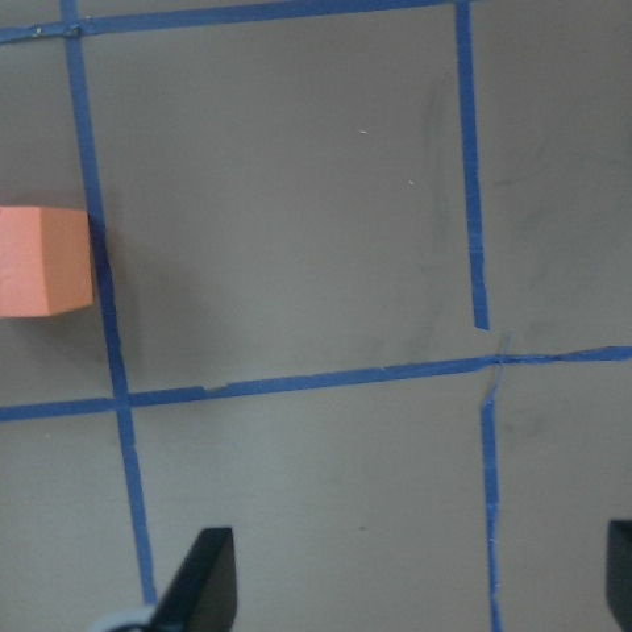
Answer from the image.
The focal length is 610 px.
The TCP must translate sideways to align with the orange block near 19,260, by 20.8 cm to the left.
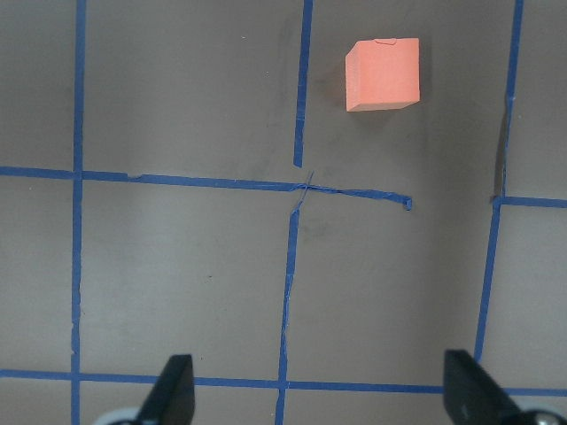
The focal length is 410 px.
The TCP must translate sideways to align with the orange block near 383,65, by 8.1 cm to the right.
